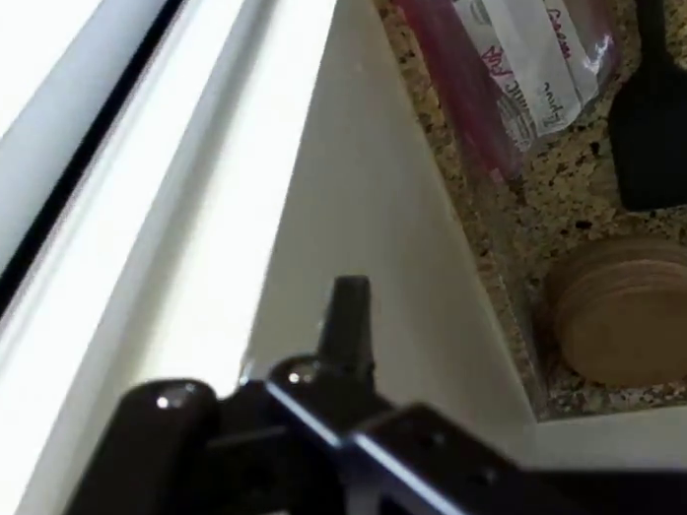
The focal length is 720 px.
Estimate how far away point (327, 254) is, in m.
0.346
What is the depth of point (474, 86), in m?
0.556
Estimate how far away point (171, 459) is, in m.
0.094
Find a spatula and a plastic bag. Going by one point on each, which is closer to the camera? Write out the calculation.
Spatula: pixel (662, 134), depth ≈ 68.1 cm
Plastic bag: pixel (505, 6), depth ≈ 51.9 cm
Comparison: 51.9 < 68.1
Answer: plastic bag
